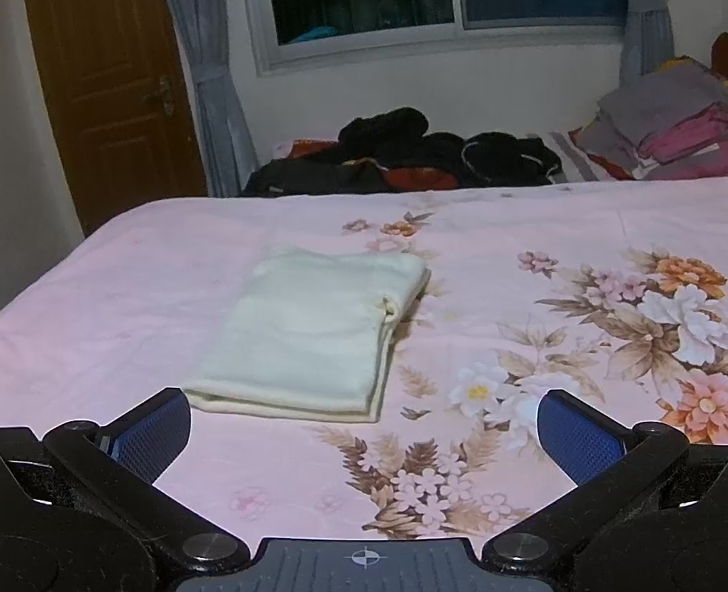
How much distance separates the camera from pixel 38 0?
1.905 meters

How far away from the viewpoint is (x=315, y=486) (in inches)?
11.50

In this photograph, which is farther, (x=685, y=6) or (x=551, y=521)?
(x=685, y=6)

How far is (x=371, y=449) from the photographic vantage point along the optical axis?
311 mm

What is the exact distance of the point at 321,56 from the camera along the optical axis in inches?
81.42

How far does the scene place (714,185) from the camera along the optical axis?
0.739 m

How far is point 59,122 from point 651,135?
259.2 cm

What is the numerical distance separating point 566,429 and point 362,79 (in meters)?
2.179

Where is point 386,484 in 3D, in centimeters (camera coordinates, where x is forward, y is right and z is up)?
(28.5, 1.3, -10.7)

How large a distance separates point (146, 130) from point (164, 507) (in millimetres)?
2470

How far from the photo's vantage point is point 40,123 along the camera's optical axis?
2.195 metres

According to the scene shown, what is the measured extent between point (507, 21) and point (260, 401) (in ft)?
6.908

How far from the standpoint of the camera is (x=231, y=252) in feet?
2.380

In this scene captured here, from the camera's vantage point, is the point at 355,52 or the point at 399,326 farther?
the point at 355,52

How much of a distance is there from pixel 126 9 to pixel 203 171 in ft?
2.789

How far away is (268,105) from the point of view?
2.159 m

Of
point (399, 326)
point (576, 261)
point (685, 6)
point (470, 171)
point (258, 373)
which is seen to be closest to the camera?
point (258, 373)

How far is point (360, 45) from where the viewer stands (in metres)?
2.040

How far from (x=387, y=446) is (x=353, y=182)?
121.5 centimetres

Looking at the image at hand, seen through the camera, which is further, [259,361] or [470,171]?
[470,171]

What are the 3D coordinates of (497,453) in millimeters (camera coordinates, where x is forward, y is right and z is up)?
(288, 77, -91)

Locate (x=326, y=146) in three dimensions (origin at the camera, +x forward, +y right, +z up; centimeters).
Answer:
(182.7, -13.5, 53.2)

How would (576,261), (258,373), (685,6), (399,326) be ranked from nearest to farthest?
(258,373)
(399,326)
(576,261)
(685,6)
